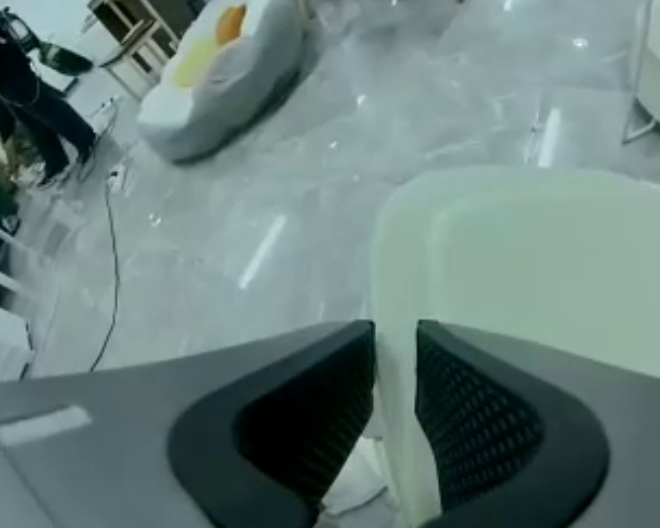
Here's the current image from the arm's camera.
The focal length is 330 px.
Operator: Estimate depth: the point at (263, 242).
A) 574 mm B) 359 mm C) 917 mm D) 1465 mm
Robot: C
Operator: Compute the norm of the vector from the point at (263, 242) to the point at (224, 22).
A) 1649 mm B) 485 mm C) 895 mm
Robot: C
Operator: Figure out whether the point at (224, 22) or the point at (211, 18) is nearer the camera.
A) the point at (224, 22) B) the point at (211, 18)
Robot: A
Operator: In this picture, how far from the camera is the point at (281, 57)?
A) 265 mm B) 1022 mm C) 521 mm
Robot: B
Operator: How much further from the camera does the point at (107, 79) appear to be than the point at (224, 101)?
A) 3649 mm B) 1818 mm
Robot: B
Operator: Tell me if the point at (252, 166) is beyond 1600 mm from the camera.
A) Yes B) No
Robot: B
